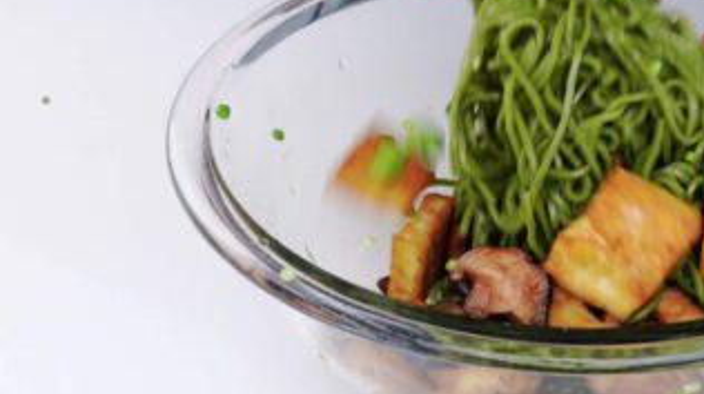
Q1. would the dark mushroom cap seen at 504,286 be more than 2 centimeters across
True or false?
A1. true

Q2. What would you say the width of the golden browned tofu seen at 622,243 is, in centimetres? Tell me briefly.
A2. Around 3.8 centimeters across.

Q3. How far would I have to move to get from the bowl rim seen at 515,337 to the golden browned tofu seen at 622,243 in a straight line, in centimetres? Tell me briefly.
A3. approx 7.1 centimeters

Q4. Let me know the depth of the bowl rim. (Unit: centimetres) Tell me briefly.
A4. Approximately 57.2 centimeters.

